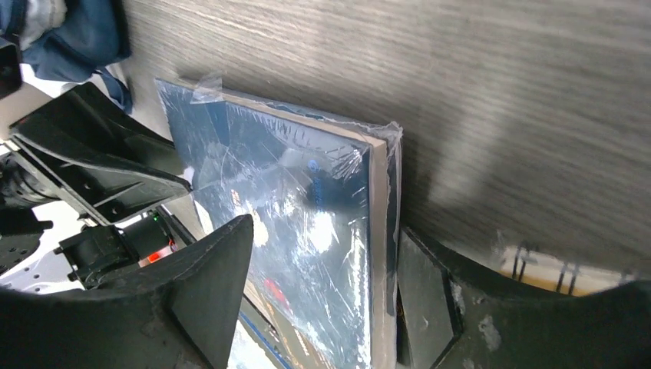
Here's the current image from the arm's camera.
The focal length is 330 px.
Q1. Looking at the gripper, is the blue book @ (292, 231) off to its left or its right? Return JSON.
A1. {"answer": "left"}

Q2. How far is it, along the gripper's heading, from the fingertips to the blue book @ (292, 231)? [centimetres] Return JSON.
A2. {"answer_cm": 0.7}

